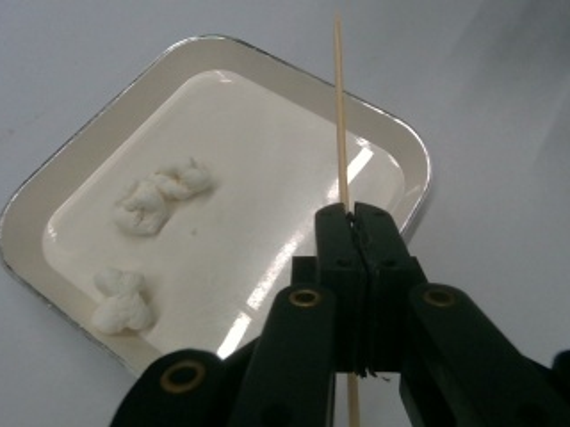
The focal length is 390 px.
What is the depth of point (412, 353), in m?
0.072
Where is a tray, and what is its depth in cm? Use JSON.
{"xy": [221, 107], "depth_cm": 20.6}
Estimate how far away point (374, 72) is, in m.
0.219
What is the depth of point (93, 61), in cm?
22.2
